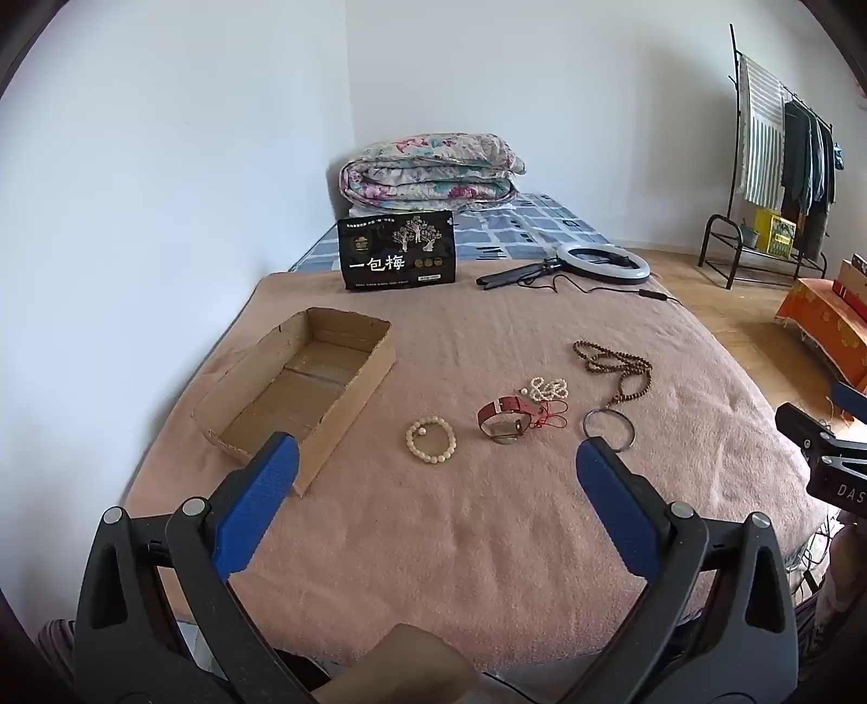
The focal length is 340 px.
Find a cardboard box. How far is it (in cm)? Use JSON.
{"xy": [311, 375], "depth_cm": 45.5}
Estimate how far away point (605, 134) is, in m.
1.412
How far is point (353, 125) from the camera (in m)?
1.424
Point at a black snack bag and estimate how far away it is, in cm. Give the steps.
Location: (395, 250)
Edge pixels: (339, 254), (455, 246)
Size in the image = √((455 - 339)² + (254 - 246)²) = 116 px
Actual size ≈ 23.4 cm
Distance = focal length × actual size / size in the image = 340 × 23.4 / 116 = 68.6 cm
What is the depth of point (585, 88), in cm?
126.9
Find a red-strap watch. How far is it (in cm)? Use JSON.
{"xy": [498, 411], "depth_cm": 33.4}
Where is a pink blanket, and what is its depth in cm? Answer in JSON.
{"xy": [489, 551], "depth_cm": 25.6}
